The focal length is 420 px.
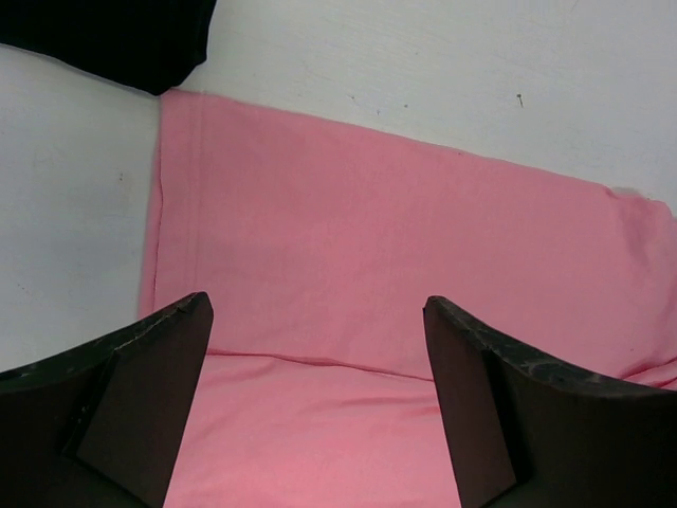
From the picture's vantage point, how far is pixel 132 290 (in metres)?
0.252

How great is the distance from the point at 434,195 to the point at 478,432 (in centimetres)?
21.8

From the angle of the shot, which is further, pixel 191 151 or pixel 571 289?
pixel 571 289

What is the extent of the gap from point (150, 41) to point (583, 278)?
13.74 inches

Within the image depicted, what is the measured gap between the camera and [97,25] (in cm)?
20.5

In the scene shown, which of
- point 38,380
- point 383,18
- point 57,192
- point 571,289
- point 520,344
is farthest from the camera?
point 571,289

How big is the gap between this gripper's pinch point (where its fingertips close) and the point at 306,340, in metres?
0.142

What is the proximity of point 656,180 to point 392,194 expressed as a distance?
236 mm

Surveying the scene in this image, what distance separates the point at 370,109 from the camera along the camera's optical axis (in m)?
0.271

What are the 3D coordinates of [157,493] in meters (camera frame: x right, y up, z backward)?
(-0.045, -0.062, -0.107)

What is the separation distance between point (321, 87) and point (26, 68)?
0.162 m

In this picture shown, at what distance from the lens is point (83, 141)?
0.232 meters

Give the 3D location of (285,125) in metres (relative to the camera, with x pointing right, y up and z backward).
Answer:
(-0.028, 0.083, -0.258)

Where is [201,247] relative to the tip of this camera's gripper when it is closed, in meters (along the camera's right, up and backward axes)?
(-0.075, 0.024, -0.108)

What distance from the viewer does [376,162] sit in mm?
277

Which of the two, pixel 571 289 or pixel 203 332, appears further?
pixel 571 289

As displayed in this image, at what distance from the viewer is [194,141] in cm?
24.7

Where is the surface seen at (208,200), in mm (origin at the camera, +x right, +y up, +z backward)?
(-75, 35, -254)

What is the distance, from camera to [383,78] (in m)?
0.270

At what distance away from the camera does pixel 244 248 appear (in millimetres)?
265

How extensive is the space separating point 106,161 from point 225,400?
166 mm

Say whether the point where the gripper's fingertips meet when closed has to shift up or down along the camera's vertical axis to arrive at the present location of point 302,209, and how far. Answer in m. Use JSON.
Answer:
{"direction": "up", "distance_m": 0.048}

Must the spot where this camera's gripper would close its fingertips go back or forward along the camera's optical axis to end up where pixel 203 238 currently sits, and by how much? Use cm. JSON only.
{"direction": "forward", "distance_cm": 10.8}

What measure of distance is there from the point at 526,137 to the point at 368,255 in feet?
0.483

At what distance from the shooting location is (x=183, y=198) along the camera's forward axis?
25.0 centimetres

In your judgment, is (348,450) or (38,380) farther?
(348,450)

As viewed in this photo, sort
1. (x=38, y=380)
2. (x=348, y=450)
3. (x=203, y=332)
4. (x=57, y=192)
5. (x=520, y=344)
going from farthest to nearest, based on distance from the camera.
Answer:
(x=348, y=450) > (x=57, y=192) > (x=203, y=332) > (x=520, y=344) > (x=38, y=380)
